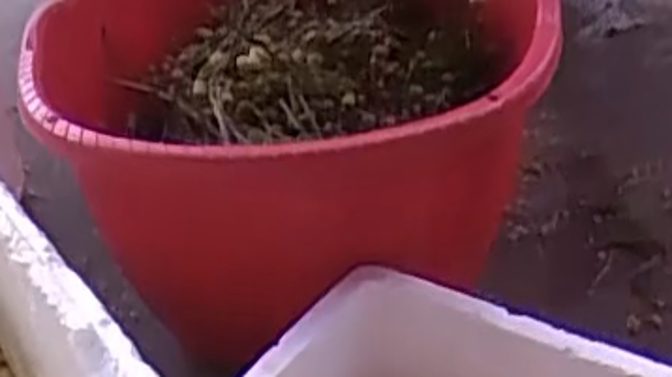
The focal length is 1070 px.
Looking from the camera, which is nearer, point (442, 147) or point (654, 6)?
point (442, 147)

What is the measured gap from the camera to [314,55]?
108.9 centimetres

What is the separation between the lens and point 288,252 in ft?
3.347

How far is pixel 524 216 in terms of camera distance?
4.134 ft

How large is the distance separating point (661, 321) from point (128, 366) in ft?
2.081

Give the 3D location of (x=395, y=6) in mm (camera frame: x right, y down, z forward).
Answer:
(61, -189, 1110)

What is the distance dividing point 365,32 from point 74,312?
1.818 ft

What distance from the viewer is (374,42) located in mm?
1113

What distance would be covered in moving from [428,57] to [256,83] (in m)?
0.195

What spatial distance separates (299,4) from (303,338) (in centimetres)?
46.9

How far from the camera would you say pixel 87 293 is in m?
0.663

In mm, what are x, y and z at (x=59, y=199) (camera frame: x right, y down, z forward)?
(-352, 14, 1350)

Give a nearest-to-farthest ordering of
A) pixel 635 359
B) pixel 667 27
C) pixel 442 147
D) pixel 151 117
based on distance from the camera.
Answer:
pixel 635 359
pixel 442 147
pixel 151 117
pixel 667 27

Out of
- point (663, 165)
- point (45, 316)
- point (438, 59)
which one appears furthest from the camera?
point (663, 165)

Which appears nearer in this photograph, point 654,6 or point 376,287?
point 376,287

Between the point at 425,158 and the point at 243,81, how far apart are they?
0.249m

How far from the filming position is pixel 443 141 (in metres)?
0.858

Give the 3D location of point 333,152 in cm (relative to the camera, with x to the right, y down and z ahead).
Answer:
(-0.2, -2.8, 82.4)

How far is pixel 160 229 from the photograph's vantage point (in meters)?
0.950

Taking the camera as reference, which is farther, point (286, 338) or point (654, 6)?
point (654, 6)

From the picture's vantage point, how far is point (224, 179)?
2.788 feet

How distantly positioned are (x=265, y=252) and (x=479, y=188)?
8.26 inches

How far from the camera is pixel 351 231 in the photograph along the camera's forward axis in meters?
1.004
